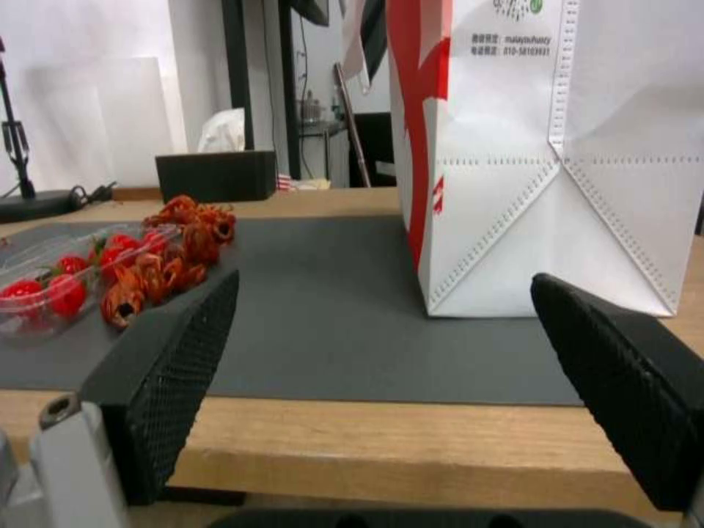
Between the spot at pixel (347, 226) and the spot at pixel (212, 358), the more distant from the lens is the spot at pixel (347, 226).
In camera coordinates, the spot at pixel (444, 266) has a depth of 27.2 cm.
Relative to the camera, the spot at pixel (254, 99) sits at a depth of 102.8 cm.
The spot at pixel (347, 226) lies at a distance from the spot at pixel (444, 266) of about 27.4 cm.
